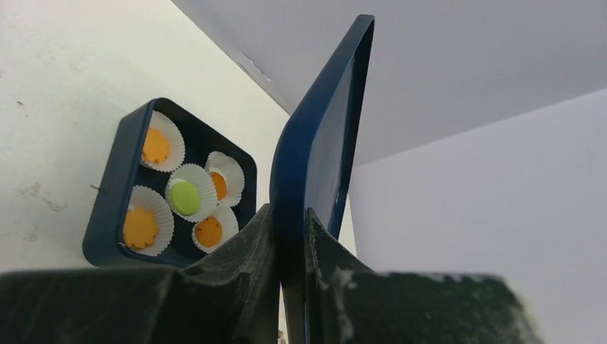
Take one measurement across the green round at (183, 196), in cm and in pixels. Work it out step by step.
Actual size ~ 4.5 cm
Endpoints: (174, 184), (195, 212)
Size in pixels = sqrt((195 - 174)**2 + (212 - 184)**2) = 35 px
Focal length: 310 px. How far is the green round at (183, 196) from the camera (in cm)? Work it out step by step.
Depth = focal length * actual size / size in pixels = 310 * 4.5 / 35 = 39.9 cm
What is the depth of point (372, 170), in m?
1.02
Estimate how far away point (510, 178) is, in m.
0.80
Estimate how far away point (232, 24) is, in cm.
58.9
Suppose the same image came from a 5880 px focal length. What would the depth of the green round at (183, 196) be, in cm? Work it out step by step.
Depth = focal length * actual size / size in pixels = 5880 * 4.5 / 35 = 756.0 cm
